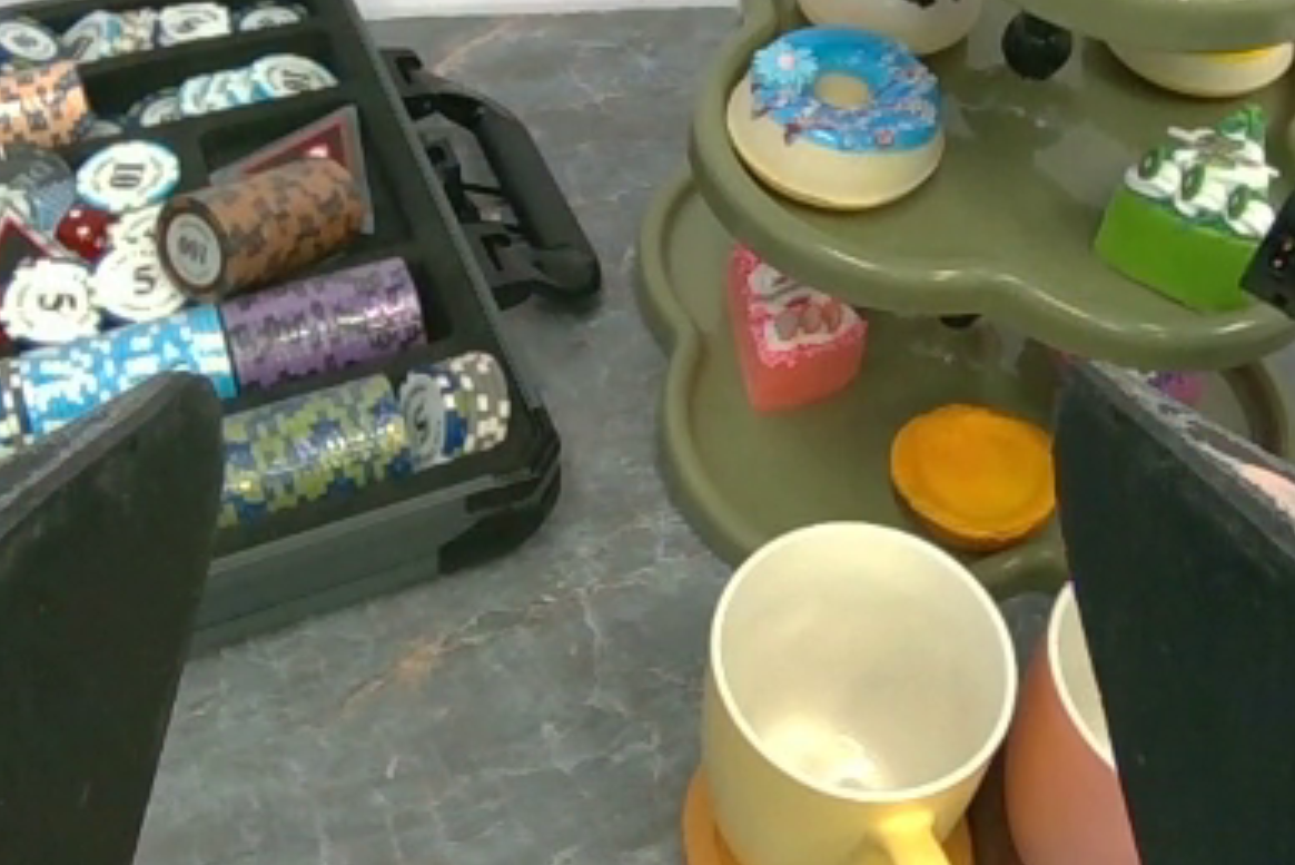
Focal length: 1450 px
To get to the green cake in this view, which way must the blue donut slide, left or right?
right

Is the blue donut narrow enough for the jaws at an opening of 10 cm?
yes

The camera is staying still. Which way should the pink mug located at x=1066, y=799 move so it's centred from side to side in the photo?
left

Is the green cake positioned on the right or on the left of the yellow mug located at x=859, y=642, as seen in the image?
right

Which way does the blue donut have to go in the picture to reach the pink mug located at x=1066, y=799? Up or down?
down

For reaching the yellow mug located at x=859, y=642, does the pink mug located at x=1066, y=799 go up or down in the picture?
up

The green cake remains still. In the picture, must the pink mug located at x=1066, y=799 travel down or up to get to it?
up

